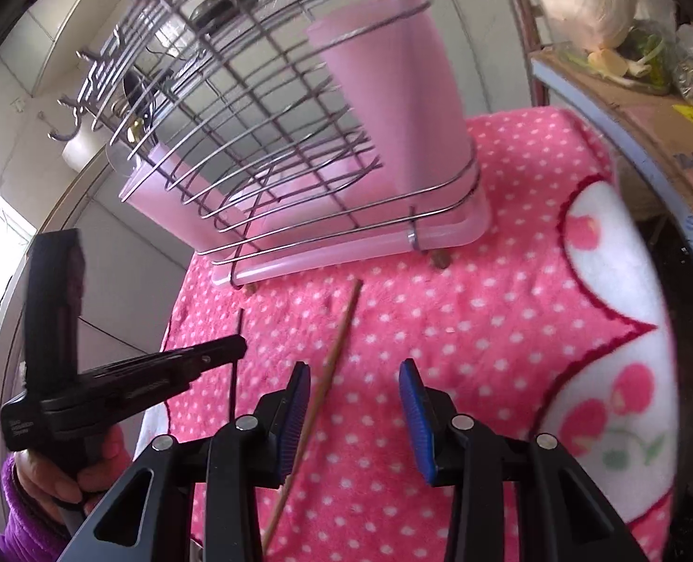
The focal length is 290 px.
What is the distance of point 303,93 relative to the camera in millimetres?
791

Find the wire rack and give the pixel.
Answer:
(240, 123)

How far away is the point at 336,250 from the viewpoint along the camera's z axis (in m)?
0.21

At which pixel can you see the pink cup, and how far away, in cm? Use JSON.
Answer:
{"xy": [391, 105], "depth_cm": 11.6}

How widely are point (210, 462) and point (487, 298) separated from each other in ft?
0.57

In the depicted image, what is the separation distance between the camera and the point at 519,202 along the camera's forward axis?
18.9 centimetres

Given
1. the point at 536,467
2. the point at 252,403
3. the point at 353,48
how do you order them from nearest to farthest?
the point at 536,467
the point at 353,48
the point at 252,403

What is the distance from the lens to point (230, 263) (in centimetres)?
26.9

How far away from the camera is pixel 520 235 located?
17.9 cm

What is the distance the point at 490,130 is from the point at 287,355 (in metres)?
0.28

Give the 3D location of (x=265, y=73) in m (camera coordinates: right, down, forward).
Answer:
(-0.260, -0.660, 0.720)

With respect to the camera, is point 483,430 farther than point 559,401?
No

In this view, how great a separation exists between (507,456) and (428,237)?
138 millimetres

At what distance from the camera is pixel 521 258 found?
0.561 ft

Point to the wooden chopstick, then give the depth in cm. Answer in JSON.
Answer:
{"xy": [338, 341], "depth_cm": 20.6}

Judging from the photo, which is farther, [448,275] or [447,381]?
[448,275]

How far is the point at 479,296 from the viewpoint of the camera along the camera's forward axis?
174mm

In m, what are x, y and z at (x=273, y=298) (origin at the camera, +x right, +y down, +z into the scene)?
(-0.069, 0.016, 0.268)

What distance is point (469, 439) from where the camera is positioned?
0.07m

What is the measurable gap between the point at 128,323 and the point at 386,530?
94.1 cm
